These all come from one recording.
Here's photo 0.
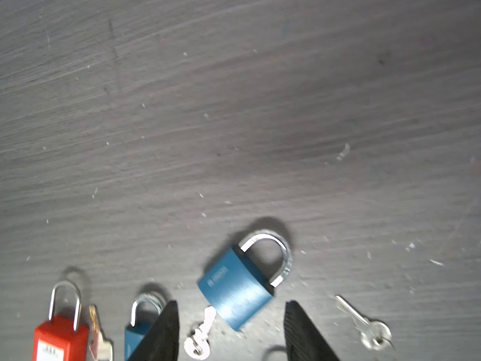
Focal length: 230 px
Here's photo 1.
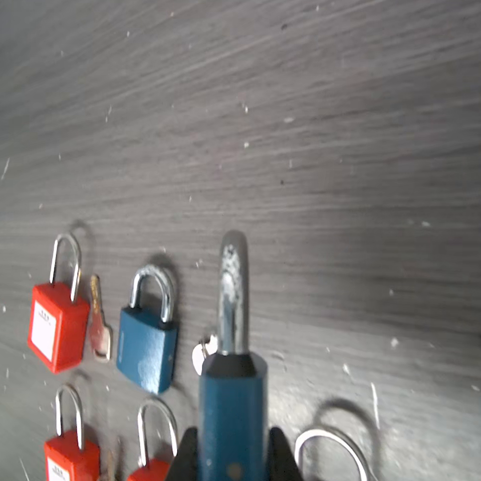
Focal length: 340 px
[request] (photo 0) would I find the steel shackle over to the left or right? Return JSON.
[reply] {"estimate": "left"}
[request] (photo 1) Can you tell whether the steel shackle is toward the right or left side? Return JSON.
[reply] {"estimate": "right"}
